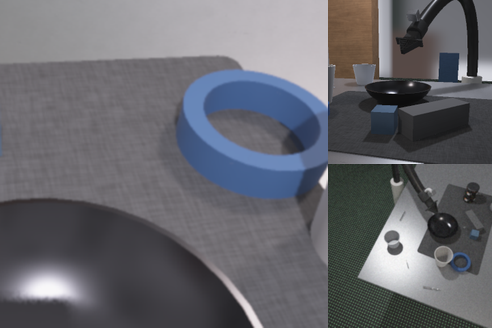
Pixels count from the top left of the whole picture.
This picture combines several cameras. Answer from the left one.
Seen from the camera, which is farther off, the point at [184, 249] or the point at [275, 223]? The point at [275, 223] is farther.
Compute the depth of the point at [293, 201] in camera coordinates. 34.0 cm from the camera.
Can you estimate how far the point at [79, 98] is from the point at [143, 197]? Just about 10.0 cm.
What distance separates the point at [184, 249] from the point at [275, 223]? It comes to 9.9 cm.
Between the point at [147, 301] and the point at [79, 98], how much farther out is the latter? Looks like 13.1 cm.
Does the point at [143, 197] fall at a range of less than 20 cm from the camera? no
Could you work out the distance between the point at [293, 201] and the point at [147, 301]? Around 13.3 cm, point to point.
